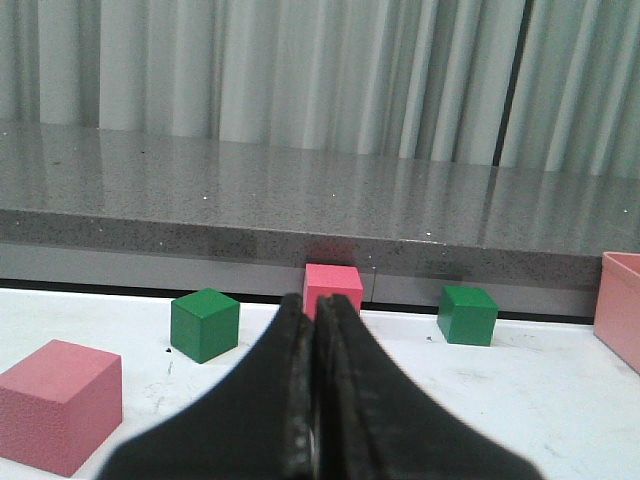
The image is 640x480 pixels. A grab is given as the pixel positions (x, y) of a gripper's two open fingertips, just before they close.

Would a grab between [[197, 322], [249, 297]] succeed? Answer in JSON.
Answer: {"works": false, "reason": "finger_hits_object"}

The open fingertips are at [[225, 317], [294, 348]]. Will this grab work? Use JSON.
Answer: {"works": false, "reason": "finger_hits_object"}

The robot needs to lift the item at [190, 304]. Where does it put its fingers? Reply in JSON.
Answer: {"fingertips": [[158, 334], [249, 325]]}

